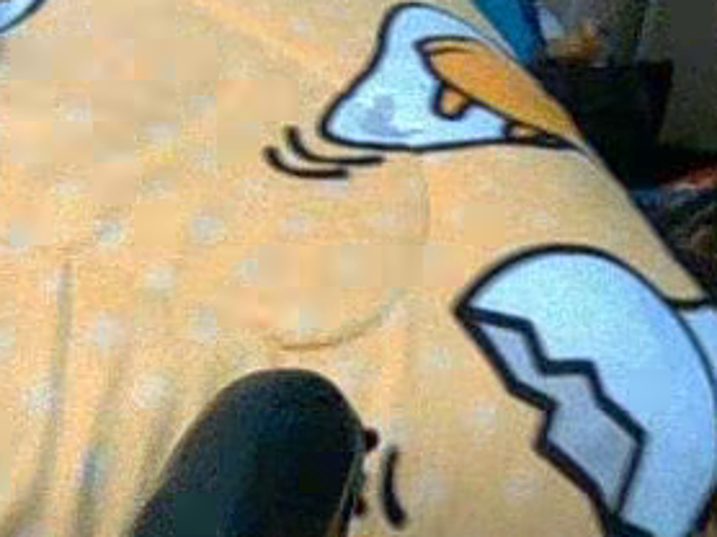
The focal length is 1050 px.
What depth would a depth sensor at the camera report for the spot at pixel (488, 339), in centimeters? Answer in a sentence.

From the viewpoint of this photo, the spot at pixel (488, 339) is 35.2 centimetres away.

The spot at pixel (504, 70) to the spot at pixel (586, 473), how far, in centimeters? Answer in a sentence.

As the crow flies, the spot at pixel (504, 70) to the spot at pixel (586, 473) is 24.6 centimetres.

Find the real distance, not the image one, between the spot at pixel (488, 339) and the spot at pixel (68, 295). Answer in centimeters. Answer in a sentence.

A straight line from the spot at pixel (488, 339) to the spot at pixel (68, 295) would be 13.6 centimetres long.

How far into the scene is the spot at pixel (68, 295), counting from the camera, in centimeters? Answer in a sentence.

The depth at the spot at pixel (68, 295) is 34.1 centimetres.

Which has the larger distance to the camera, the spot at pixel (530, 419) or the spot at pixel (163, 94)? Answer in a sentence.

Between the spot at pixel (530, 419) and the spot at pixel (163, 94), the one lying at greater depth is the spot at pixel (163, 94).

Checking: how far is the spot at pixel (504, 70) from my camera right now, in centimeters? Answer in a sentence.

From the lens, the spot at pixel (504, 70) is about 52.0 centimetres away.

